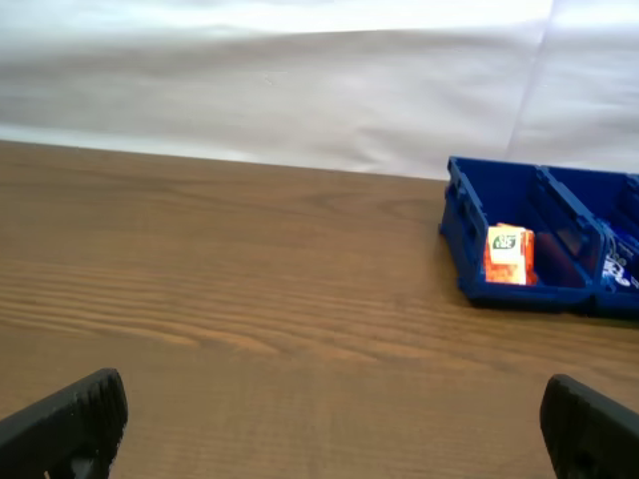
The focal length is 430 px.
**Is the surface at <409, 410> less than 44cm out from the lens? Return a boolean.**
True

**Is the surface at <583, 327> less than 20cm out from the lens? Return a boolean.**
False

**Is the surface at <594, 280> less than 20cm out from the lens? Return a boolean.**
False

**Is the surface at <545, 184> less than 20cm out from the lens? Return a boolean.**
False

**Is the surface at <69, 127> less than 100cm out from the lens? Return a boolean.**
True

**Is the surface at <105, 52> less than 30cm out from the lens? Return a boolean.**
False

